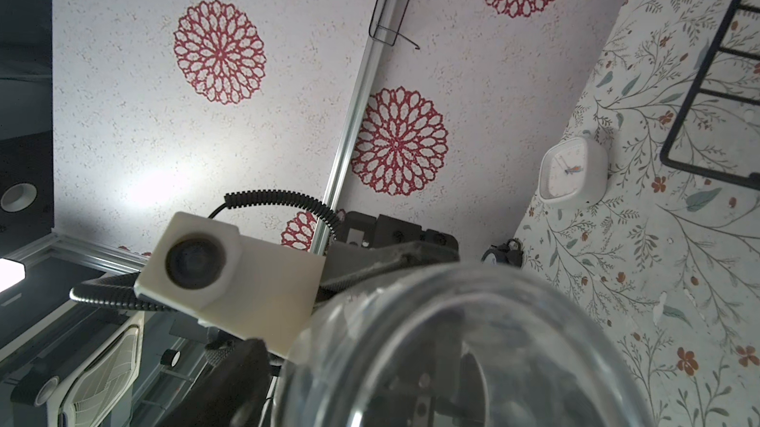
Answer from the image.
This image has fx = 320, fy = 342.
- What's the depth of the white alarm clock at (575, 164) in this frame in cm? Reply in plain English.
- Looks like 45.6 cm.
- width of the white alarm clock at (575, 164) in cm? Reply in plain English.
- About 9.5 cm.
